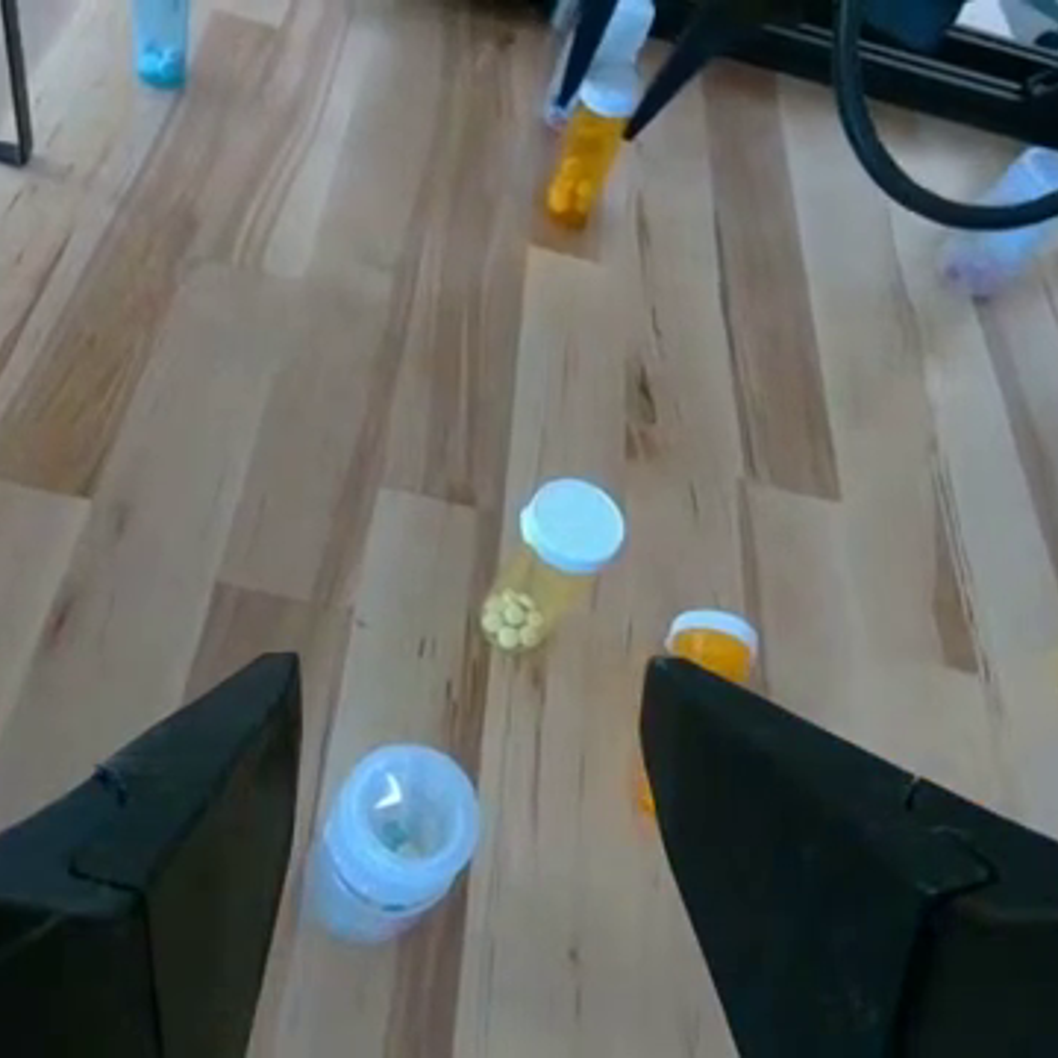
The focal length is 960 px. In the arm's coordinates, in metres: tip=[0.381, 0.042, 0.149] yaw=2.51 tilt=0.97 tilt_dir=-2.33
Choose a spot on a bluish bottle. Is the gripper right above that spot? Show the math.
Bluish bottle: at (398, 818)
Spot straight below the gripper: (325, 974)
Gap right in the image ≈ 0.008 m
Gap up in the image ≈ 0.022 m
Image right, in the arm's axes = (cos(yaw), sin(yaw)) = (cos(2.51), sin(2.51)) = (-0.807, 0.590)
Image up, in the arm's axes = (-sin(yaw), cos(yaw)) = (-0.590, -0.807)
Move = gap right · image right + gap up · image up = 0.008 · (-0.807, 0.590) + 0.022 · (-0.590, -0.807) = (-0.019, -0.013) m
Target = tip + move = (0.381, 0.042) + (-0.019, -0.013) = (0.362, 0.029) m
Length of the move = √((-0.019)² + (-0.013)²) = 0.023 m
Lined up (within 0.02 m)? 0.023 ≥ 0.02, so no
